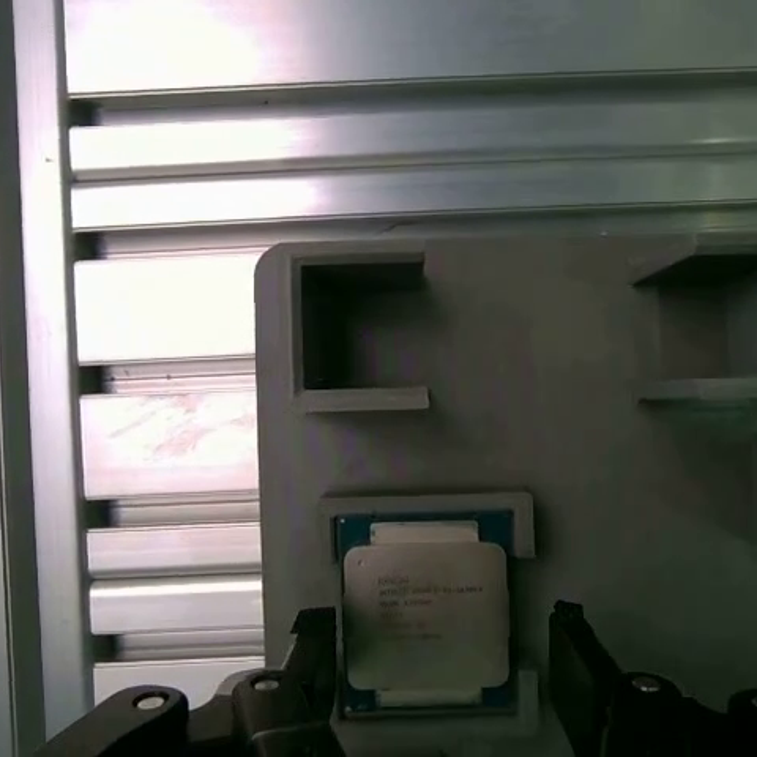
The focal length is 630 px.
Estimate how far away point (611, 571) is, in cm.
17.9
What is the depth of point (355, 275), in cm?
15.4
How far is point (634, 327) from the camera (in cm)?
17.9
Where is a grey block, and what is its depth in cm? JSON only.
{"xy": [742, 324], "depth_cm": 17.0}
